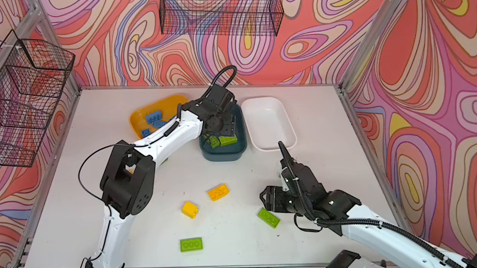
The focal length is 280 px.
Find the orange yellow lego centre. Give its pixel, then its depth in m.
(215, 194), 0.916 m
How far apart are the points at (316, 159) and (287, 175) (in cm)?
41.7
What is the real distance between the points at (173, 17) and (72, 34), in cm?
39.4
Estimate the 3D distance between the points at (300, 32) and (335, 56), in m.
0.209
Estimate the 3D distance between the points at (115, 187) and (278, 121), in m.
0.753
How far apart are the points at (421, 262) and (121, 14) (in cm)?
105.2
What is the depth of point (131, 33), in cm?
108.8
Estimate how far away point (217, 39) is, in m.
1.119
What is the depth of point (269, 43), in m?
1.137
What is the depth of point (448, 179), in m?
0.754
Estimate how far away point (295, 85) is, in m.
1.290
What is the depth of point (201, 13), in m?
1.041
